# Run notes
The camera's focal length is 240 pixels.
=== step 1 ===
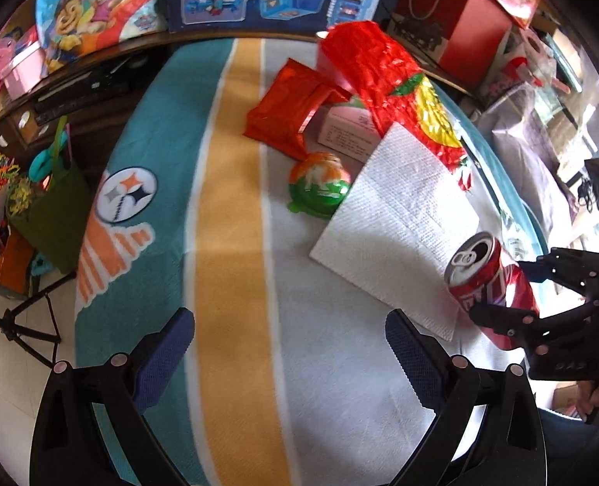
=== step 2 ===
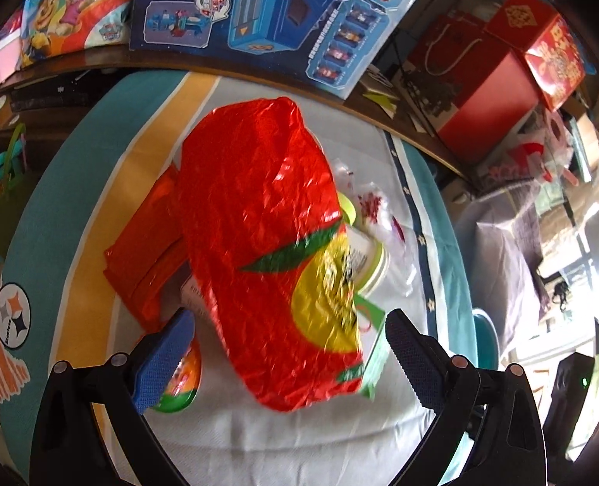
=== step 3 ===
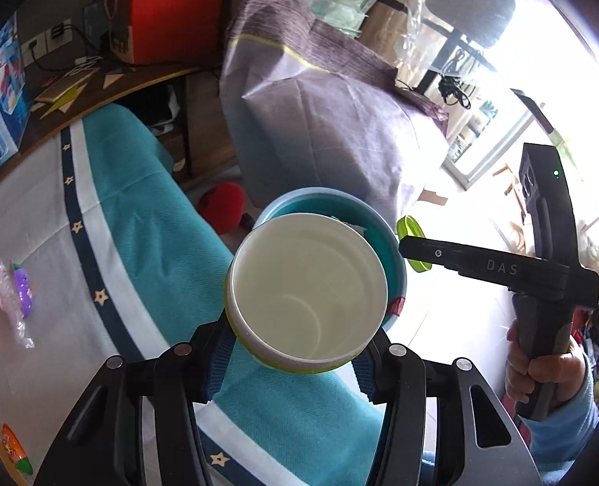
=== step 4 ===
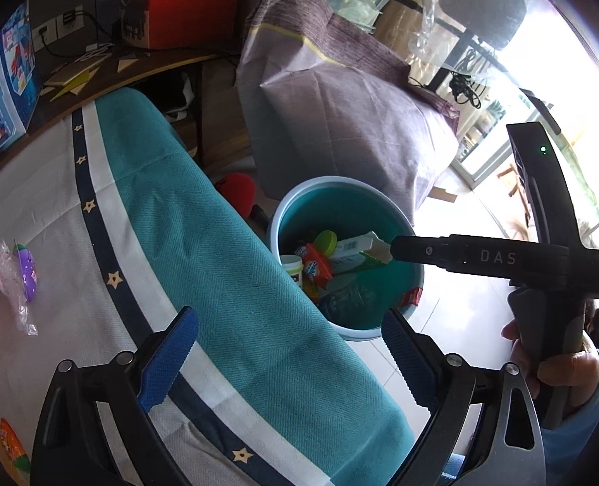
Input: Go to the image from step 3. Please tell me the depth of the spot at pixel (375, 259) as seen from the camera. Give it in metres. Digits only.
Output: 0.091
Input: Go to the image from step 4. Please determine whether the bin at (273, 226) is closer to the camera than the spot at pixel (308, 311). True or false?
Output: False
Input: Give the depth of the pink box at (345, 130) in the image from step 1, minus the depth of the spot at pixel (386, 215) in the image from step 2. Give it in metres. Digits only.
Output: -0.030
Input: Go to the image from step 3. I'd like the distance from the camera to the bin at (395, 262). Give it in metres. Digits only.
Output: 0.346
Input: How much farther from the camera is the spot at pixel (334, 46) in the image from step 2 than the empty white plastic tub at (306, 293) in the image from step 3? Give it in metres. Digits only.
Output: 0.179
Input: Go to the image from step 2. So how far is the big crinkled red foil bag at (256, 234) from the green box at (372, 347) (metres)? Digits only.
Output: 0.128
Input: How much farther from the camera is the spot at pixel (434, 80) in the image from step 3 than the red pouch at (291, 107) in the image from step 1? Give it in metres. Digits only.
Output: 0.329
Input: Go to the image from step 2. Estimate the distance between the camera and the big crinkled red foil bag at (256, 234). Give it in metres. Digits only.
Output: 0.107
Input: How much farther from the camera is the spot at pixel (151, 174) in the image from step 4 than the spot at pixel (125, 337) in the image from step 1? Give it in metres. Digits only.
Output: 0.096
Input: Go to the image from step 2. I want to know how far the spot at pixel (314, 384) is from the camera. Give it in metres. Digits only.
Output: 0.124
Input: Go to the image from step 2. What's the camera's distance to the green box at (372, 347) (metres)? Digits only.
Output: 0.165
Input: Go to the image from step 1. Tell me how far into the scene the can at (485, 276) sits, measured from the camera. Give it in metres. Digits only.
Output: 0.121
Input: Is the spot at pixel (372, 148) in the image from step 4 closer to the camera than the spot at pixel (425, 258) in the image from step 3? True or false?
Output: False
